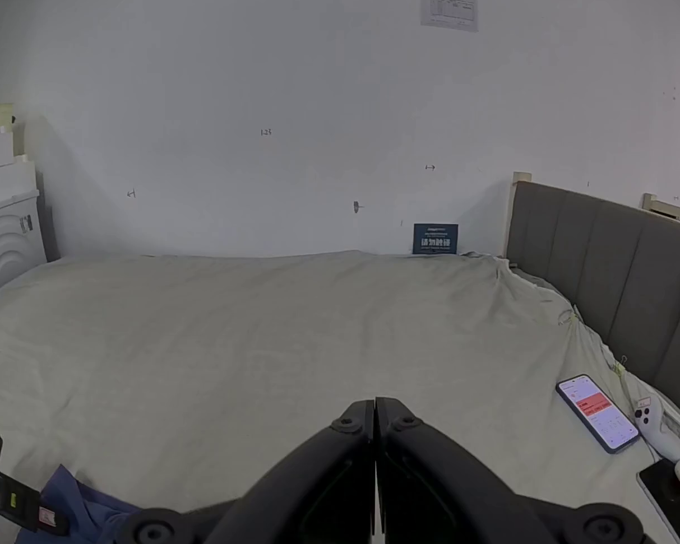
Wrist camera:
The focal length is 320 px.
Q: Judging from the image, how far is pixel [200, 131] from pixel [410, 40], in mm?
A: 858 millimetres
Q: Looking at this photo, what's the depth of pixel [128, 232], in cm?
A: 124.7 centimetres
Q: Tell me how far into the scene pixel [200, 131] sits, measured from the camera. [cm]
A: 109.3 centimetres
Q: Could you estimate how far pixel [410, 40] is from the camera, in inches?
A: 36.8 inches
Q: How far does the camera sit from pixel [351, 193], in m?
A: 1.152 metres
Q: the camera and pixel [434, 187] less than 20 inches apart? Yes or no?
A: no
